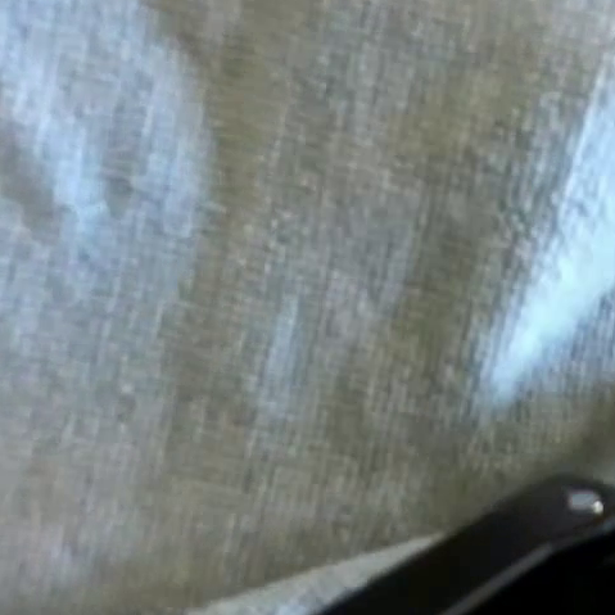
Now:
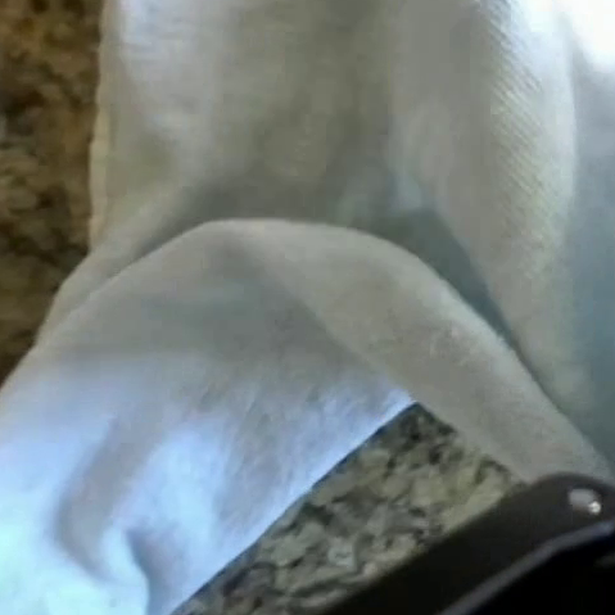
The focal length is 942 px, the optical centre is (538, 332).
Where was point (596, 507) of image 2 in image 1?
on the gripper
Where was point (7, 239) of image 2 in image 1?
out of view
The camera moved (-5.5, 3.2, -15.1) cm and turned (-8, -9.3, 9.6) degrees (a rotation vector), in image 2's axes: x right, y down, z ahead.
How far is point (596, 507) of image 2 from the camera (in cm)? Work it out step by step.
In image 1: it moves with the camera, so can't triangulate
Depth ≈ 11.8 cm
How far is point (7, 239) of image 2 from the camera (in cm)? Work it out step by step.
In image 1: out of view, so can't triangulate
Depth ≈ 29.0 cm
